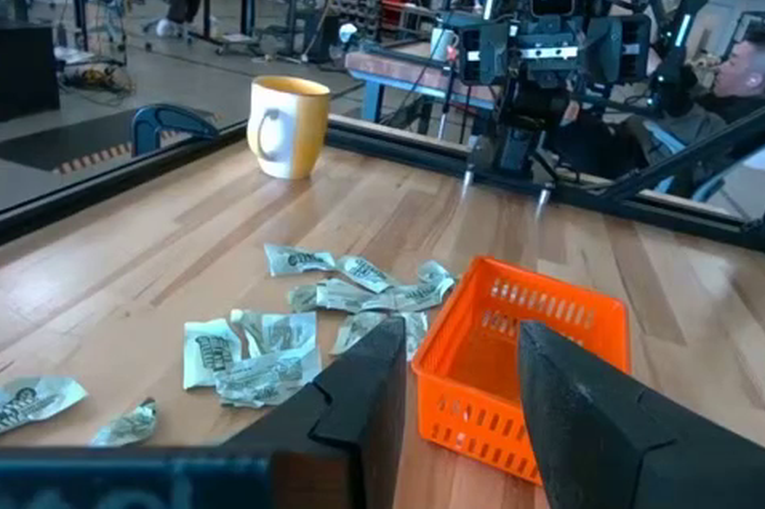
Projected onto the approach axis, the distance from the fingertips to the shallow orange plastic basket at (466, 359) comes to 22.4 centimetres.
